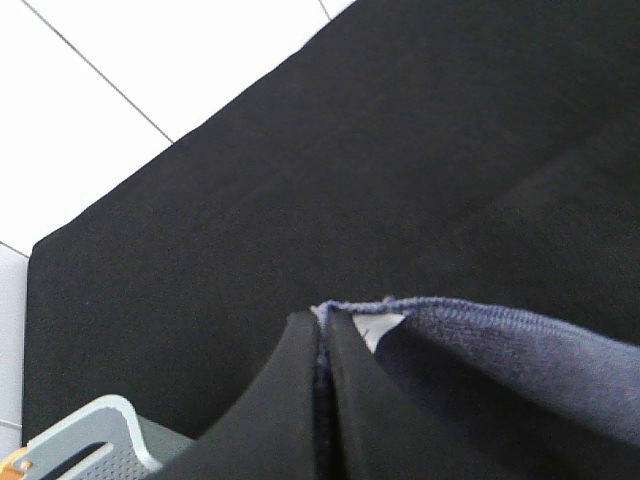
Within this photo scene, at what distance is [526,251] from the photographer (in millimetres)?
527

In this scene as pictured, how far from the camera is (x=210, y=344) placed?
66.7cm

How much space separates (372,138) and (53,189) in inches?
26.16

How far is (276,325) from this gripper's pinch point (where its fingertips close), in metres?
0.523

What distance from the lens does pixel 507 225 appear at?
554mm

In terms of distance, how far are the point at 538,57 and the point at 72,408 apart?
0.819 metres

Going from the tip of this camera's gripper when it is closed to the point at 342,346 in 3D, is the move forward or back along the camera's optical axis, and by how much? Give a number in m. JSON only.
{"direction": "back", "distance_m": 0.023}

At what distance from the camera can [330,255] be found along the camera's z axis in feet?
2.138

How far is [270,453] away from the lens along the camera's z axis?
0.211ft

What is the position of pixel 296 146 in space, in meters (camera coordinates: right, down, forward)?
(-0.036, -0.118, 0.812)

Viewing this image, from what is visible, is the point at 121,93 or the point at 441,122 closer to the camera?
the point at 441,122

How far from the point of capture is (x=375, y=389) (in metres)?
0.083

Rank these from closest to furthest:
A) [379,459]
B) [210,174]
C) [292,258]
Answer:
[379,459] → [292,258] → [210,174]

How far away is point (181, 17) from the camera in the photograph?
0.896m

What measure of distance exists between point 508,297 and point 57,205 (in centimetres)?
89.3

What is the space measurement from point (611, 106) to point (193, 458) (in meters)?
0.640

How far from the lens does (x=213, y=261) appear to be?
75.4cm

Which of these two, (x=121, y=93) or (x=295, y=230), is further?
(x=121, y=93)

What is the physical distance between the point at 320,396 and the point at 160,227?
32.04 inches

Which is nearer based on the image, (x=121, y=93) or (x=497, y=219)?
(x=497, y=219)

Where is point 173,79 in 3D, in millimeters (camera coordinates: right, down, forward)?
(-279, -268, 957)

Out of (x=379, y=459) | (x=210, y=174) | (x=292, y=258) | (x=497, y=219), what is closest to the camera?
(x=379, y=459)

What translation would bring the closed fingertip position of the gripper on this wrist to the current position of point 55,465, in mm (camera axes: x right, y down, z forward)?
(-243, 197, 340)

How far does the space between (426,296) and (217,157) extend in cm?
50.5

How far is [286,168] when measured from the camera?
0.791m

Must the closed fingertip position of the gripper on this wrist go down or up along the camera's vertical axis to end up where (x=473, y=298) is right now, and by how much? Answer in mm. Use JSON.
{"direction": "down", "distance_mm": 54}

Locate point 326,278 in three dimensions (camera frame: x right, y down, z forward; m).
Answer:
(0.011, 0.077, 0.633)
